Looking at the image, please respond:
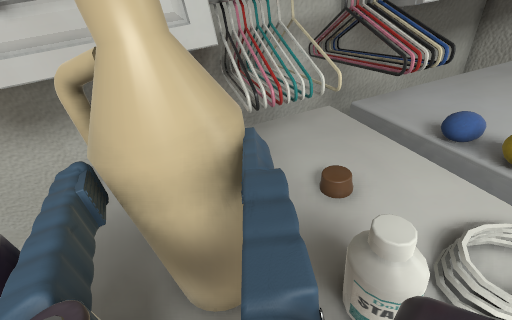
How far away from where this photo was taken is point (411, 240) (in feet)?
0.467

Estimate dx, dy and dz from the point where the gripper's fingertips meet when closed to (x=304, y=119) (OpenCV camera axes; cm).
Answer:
(13.7, -9.6, 39.0)

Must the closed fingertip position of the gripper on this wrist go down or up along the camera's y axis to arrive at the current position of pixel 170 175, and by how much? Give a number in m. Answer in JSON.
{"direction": "down", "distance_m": 0.020}

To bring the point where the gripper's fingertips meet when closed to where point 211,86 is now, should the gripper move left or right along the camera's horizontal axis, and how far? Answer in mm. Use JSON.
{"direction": "left", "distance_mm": 21}

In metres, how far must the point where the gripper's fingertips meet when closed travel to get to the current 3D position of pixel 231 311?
0.169

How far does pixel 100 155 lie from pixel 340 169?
0.307m

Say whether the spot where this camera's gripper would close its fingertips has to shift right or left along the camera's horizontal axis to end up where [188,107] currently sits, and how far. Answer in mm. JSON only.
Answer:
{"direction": "left", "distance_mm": 31}

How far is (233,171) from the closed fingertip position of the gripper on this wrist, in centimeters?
4.0

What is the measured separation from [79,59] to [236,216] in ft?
0.515

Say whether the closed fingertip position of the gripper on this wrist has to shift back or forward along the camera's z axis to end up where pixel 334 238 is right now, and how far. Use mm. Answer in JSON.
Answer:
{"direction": "forward", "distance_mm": 83}

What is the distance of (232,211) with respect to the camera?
170mm

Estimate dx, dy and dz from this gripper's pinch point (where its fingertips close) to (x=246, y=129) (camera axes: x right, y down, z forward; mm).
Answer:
(1, -14, -13)

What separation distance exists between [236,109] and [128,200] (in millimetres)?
96

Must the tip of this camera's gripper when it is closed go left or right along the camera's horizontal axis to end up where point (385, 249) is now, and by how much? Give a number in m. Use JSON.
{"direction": "right", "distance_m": 0.096}

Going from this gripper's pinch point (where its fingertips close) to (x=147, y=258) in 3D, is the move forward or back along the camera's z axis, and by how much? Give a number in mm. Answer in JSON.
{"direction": "forward", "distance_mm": 102}

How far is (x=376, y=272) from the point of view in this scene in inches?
6.14

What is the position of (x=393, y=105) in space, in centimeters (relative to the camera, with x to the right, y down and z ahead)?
(35.3, -14.0, 56.8)

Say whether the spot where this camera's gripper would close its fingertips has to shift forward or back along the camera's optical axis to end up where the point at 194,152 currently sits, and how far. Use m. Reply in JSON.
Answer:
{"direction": "back", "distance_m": 0.063}

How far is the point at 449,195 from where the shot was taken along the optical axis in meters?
0.303

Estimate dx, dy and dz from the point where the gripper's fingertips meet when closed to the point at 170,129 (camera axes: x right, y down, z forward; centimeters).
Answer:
(-4.0, -0.6, -6.7)
